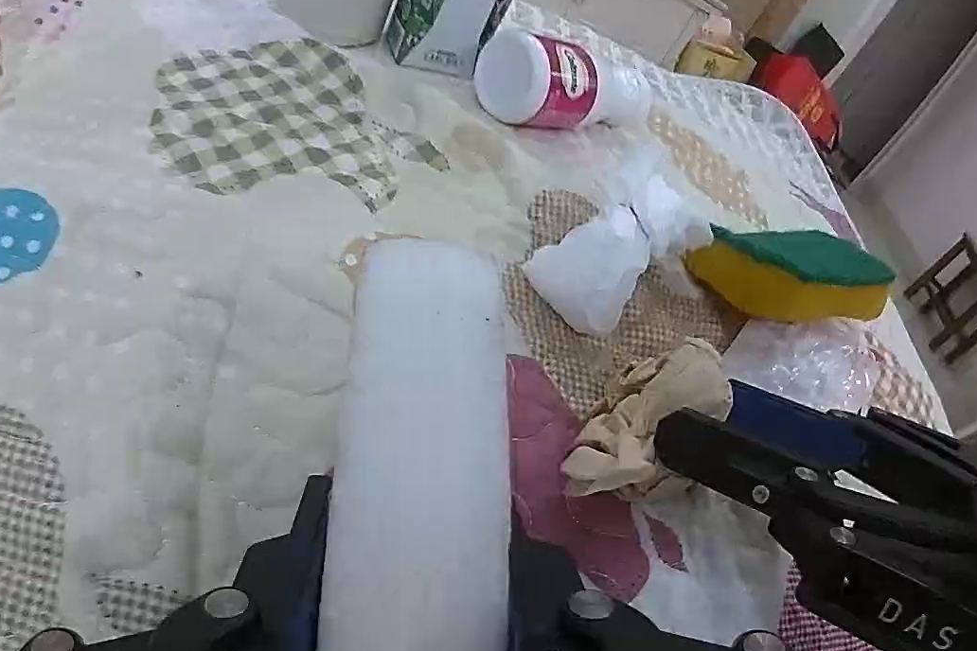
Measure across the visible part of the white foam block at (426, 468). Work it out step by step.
Actual size ≈ 2.9 cm
Endpoints: (336, 463), (508, 474)
Apparent size = √((508 − 336)² + (474 − 463)²) = 172 px
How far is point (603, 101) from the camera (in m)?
0.284
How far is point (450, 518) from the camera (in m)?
0.091
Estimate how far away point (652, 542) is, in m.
0.168
